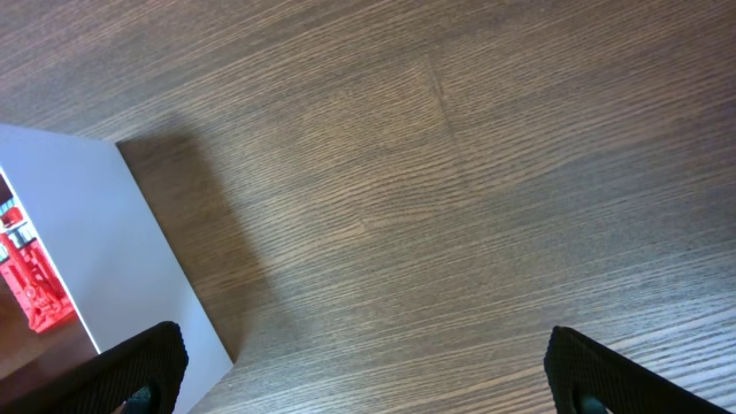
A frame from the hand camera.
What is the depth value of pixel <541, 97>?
242 mm
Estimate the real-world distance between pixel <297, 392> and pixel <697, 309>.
272 mm
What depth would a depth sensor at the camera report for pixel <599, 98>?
237 mm
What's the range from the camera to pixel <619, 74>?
236 mm
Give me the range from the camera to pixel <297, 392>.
269 mm
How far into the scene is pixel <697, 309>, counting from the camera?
236 mm
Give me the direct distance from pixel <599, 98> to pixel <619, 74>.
19 mm
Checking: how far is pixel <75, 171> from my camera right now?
228 mm
